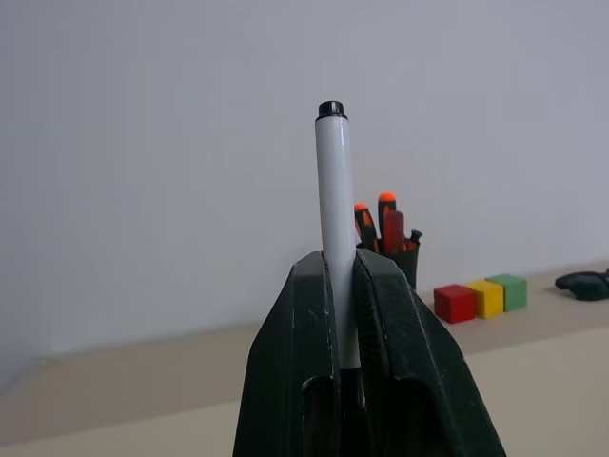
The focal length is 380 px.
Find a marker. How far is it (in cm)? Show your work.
Pixel: (333, 145)
Edges: (330, 101), (347, 369)
Size in pixels = sqrt((347 - 330)^2 + (369 - 101)^2) = 269 px
Actual size ≈ 6.7 cm
Distance = focal length * actual size / size in pixels = 380 * 6.7 / 269 = 9.5 cm
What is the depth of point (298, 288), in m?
0.075
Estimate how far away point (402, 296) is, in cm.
7.1
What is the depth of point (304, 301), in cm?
7.1
